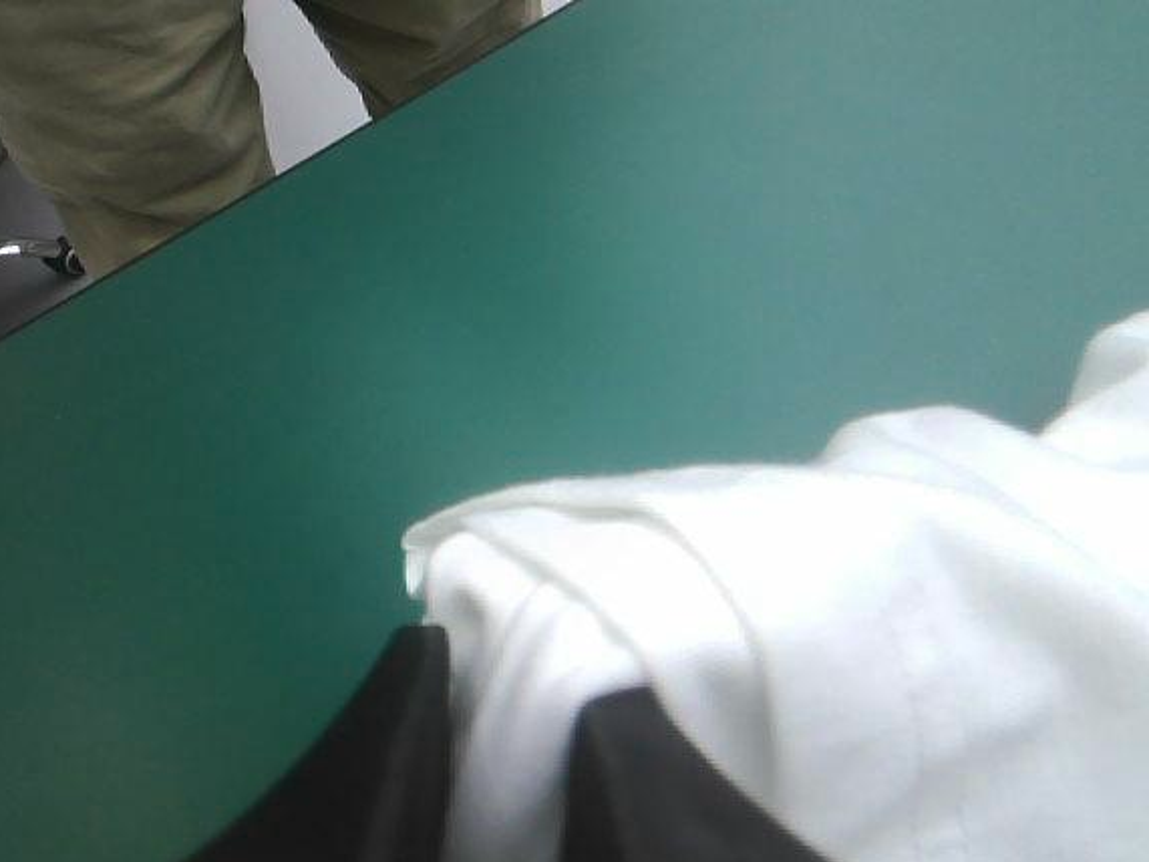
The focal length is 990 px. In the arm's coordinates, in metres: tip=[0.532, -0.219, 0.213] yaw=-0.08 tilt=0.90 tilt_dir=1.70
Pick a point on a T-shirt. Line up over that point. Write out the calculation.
T-shirt: pixel (707, 603)
Going straight down, the gripper lands at: (509, 695)
Error right in the image ~ 0.025 m
Error up in the image ~ 0.004 m
Image right, in the arm's axes = (cos(yaw), sin(yaw)) = (cos(-0.08), sin(-0.08)) = (0.997, -0.080)
Image up, in the arm's axes = (-sin(yaw), cos(yaw)) = (0.080, 0.997)
Move = error right * image right + error up * image up = 0.025 * (0.997, -0.080) + 0.004 * (0.080, 0.997) = (0.025, 0.002) m
New position = tip + move = (0.532, -0.219) + (0.025, 0.002) = (0.557, -0.217) m
Distance to move = sqrt(0.025**2 + 0.002**2) = 0.025 m
Lined up already (within 0.02 m)? 0.025 >= 0.02, so no
